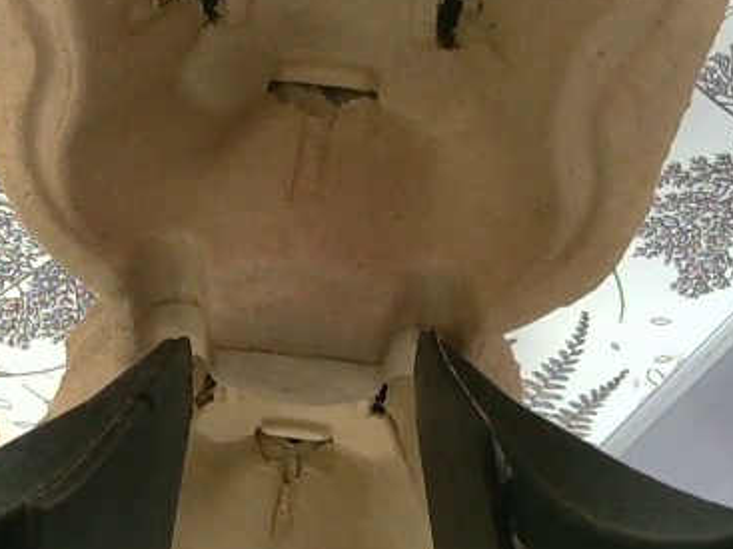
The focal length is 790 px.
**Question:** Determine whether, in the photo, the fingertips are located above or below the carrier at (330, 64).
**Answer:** below

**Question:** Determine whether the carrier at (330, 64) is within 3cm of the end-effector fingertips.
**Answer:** no

